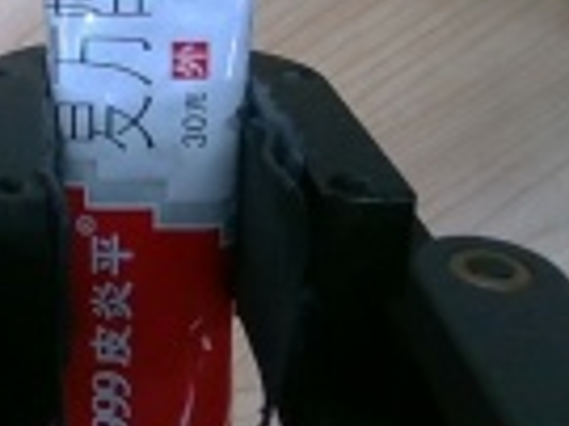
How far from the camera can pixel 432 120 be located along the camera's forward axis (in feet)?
0.88

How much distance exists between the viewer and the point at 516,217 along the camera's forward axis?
0.28 metres

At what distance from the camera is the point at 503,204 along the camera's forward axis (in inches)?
10.89

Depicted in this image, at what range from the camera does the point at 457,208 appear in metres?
0.28

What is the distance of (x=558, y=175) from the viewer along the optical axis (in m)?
0.28
